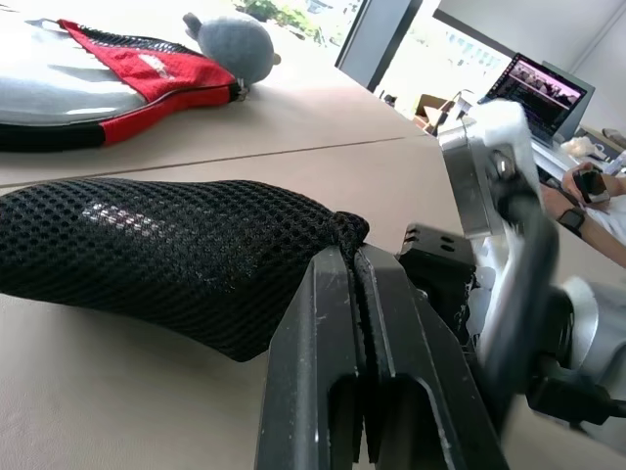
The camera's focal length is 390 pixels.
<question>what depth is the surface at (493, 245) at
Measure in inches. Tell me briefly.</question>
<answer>The camera is 5.7in from the surface at (493, 245).</answer>
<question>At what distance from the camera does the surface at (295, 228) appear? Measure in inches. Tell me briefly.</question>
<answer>The camera is 4.9in from the surface at (295, 228).</answer>
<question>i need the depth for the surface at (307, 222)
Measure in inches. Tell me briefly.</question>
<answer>About 5.0in.</answer>
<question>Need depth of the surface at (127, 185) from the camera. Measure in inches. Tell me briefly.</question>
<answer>Estimated at 5.8in.</answer>
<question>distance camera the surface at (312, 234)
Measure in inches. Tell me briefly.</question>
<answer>Somewhere near 4.9in.</answer>
